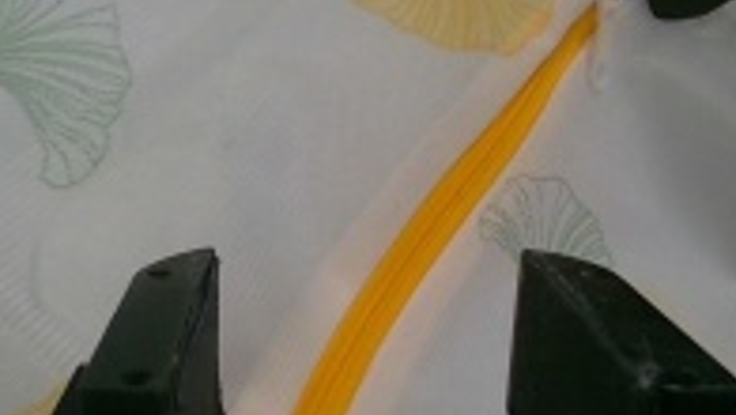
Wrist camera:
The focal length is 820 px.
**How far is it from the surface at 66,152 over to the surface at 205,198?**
approx. 1.2 inches

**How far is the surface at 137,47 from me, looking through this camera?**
approx. 7.1 inches

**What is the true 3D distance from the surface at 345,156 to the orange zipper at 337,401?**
approx. 2.3 inches

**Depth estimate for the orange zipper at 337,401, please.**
approx. 6.4 inches

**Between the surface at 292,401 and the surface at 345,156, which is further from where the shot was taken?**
the surface at 345,156

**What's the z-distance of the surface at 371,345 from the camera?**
approx. 6.8 inches

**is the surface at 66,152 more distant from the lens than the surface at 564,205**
nope

